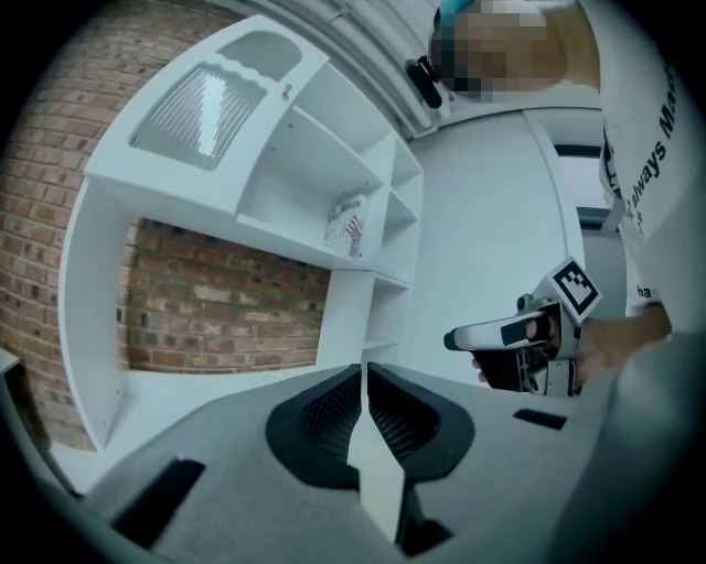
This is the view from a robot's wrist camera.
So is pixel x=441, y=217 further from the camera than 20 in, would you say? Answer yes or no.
Yes
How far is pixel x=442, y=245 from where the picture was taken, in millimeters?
The camera is separated from pixel x=442, y=245 by 980 mm.
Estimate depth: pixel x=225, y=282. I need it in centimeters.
Along the camera's viewing axis, pixel x=225, y=282 is 46.0 cm out.
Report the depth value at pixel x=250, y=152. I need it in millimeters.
The camera is separated from pixel x=250, y=152 by 223 mm.
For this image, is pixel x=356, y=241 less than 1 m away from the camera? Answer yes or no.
Yes
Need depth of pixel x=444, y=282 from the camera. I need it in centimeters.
Pixel x=444, y=282 sits 93.8 cm from the camera.
